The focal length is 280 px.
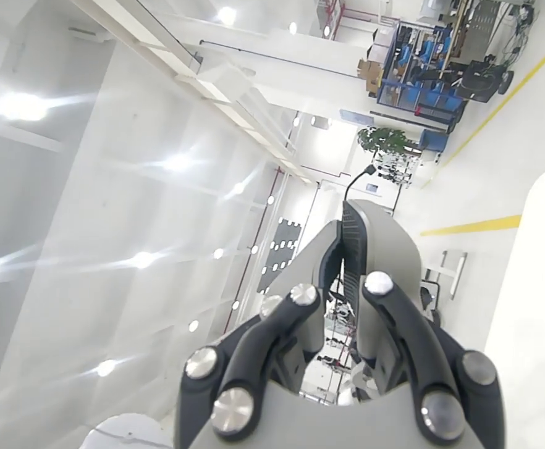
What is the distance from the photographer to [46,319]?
4.637 m

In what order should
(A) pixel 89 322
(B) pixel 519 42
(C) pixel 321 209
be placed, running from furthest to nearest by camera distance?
(C) pixel 321 209, (A) pixel 89 322, (B) pixel 519 42

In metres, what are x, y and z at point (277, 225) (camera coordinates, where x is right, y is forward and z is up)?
(0.230, 7.910, -0.027)

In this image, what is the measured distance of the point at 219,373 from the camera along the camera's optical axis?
0.075 m

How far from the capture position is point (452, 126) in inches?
166.98

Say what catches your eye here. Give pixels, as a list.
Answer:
- tie (370,170)

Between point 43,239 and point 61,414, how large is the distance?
109.40 inches

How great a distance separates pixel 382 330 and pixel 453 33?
167.09 inches

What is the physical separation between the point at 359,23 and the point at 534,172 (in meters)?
5.888

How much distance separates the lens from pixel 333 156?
700.7cm

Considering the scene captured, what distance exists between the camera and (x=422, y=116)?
4.335 meters

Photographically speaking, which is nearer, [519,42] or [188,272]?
[519,42]

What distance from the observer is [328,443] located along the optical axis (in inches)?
2.10

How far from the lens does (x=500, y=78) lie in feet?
8.439

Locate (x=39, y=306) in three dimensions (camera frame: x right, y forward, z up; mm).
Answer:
(-2935, 4543, -1072)

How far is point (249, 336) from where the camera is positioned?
0.255 ft

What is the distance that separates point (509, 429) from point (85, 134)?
5.069 metres

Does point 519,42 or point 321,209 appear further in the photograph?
point 321,209
